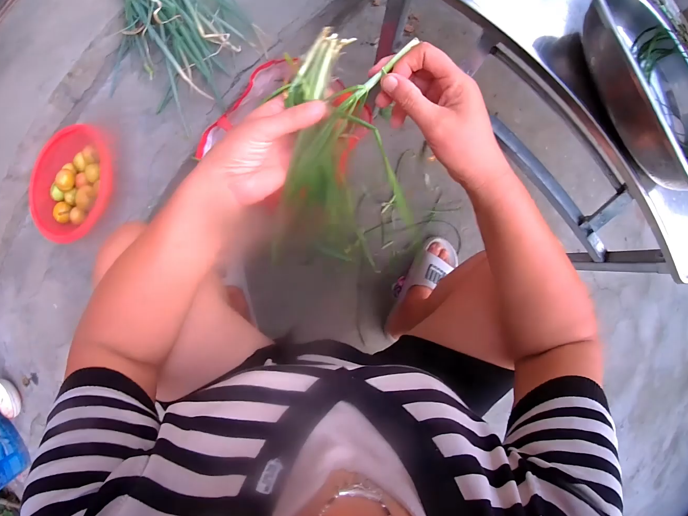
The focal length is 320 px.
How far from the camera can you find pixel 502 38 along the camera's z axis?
293 millimetres

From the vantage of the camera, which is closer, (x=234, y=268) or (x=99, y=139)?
(x=99, y=139)

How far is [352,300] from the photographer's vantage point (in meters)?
0.852

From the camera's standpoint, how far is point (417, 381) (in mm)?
261

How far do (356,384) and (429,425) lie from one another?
0.075m

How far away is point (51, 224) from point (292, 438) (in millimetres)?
693

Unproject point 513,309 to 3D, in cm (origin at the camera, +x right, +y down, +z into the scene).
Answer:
(18.3, 5.7, 30.7)

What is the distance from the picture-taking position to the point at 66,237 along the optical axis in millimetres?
502

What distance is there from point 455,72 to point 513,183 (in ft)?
0.352

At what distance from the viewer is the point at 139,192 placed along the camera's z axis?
580 mm

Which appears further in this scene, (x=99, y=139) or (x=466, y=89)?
(x=99, y=139)

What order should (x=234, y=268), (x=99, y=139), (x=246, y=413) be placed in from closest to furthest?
(x=246, y=413), (x=99, y=139), (x=234, y=268)

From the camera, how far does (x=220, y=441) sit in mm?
193

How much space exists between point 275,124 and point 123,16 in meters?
0.656

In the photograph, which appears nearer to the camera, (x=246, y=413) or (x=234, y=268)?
(x=246, y=413)

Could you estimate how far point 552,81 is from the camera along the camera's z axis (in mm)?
290

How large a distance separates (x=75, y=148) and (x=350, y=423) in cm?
77.1

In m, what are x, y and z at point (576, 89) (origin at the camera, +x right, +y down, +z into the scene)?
(0.333, -0.217, 0.310)

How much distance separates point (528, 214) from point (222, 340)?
0.387m

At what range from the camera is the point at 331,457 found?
0.205 meters

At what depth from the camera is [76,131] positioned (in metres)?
0.493

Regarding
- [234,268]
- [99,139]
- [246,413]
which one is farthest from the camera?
[234,268]

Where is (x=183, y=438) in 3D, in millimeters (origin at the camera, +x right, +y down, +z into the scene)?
(-108, 132, 181)
